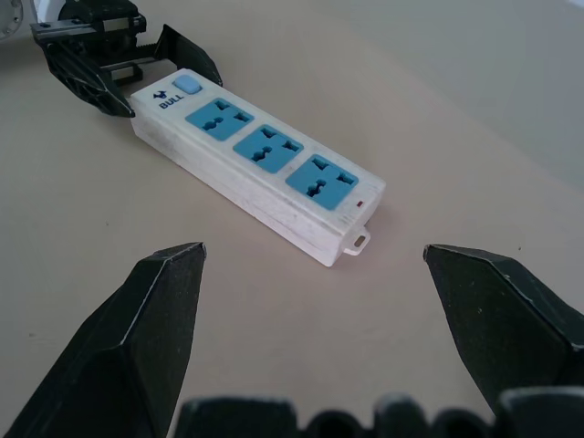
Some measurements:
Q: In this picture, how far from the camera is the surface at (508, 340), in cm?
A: The surface at (508, 340) sits about 6.8 cm away.
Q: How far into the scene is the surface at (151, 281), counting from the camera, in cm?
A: The camera is 6.9 cm from the surface at (151, 281).
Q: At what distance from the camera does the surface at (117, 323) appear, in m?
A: Approximately 0.061 m.
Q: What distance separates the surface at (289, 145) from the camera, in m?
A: Somewhere near 0.237 m.
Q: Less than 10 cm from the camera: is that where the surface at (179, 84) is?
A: Nope
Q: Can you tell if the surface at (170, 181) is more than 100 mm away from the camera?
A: Yep
